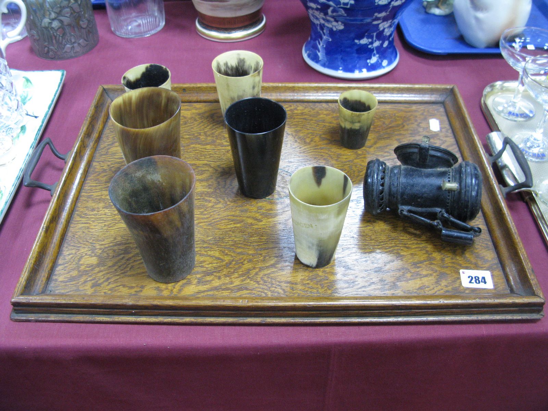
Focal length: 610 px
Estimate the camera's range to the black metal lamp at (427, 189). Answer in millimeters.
690 mm
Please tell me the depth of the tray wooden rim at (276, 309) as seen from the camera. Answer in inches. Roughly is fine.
25 in
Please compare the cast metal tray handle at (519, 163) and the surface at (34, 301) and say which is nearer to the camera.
the surface at (34, 301)
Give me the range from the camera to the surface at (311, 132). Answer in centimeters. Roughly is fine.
84 cm
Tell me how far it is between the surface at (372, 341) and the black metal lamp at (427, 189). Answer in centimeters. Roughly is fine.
18 cm
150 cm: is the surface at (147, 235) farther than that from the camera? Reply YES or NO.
NO
